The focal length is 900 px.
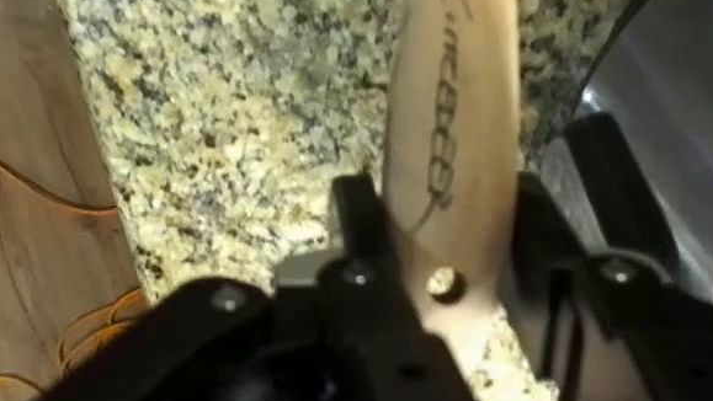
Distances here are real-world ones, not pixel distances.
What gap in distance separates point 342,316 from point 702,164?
18.1cm

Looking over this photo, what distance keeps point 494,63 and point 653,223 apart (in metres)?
0.144

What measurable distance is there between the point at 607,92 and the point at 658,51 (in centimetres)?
2.6

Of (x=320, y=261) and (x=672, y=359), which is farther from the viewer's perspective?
(x=320, y=261)

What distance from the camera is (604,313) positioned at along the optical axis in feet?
0.402

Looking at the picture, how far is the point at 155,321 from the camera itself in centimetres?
11.4

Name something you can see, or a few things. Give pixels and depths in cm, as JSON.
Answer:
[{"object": "wooden spatula", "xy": [459, 19], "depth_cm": 14.7}]

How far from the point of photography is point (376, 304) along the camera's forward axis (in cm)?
12.2

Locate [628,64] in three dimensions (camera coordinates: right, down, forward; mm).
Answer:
(95, -48, 325)

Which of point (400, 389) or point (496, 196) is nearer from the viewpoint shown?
point (400, 389)

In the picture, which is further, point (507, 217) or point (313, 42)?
point (313, 42)

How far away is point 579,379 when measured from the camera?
13.4 cm

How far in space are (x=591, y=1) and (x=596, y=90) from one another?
5.4cm

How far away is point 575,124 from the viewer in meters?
0.334

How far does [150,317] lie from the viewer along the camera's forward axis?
0.377ft

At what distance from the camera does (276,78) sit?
39.6 cm

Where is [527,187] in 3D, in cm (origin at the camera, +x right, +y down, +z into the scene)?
(3.0, -0.2, 16.4)

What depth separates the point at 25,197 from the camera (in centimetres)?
149.6
